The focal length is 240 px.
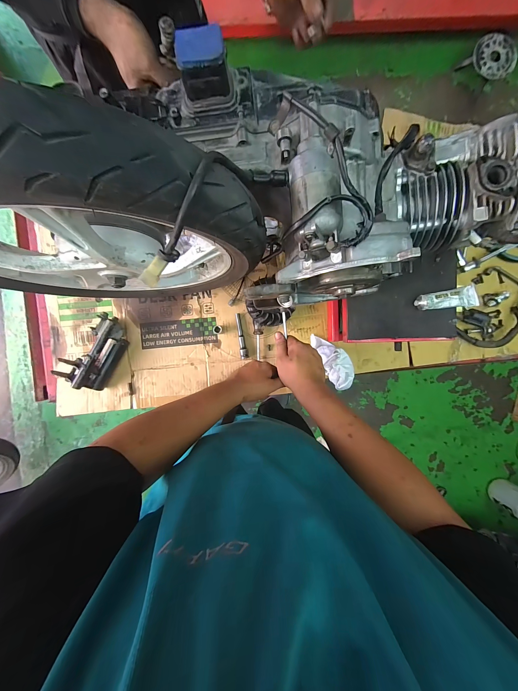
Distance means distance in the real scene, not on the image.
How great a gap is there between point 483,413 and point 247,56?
2.316 m

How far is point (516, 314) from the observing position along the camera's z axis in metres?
0.668

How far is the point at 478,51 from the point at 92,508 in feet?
7.566

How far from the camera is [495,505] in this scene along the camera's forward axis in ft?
4.819

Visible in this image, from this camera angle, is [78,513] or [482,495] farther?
[482,495]

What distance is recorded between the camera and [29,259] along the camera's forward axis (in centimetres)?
32.6

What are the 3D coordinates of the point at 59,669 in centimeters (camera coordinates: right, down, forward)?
(-8.7, 14.2, 10.6)

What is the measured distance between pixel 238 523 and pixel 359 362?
1.871 feet

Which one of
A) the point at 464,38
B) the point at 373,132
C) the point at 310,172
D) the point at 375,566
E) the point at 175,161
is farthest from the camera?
the point at 464,38

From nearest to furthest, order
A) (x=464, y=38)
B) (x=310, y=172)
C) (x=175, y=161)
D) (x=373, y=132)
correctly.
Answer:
(x=175, y=161) < (x=310, y=172) < (x=373, y=132) < (x=464, y=38)

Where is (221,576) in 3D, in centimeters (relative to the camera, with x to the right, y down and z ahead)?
(-2.2, 13.9, 14.6)

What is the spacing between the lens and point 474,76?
126.2 cm

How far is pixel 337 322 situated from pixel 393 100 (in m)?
1.604

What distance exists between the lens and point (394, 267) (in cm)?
43.9

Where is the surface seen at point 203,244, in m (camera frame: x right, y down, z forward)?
(-0.082, -0.151, 0.356)

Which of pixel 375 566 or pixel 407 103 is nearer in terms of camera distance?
pixel 375 566

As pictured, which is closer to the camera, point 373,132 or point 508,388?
point 373,132

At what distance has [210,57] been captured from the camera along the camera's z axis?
0.859 ft

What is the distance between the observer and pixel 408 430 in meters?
1.417

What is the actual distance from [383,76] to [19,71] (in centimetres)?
208.0

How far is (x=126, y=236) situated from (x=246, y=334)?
14.45 inches

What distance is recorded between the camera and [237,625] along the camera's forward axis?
12.4 cm

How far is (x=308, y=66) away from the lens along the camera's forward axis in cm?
125.3
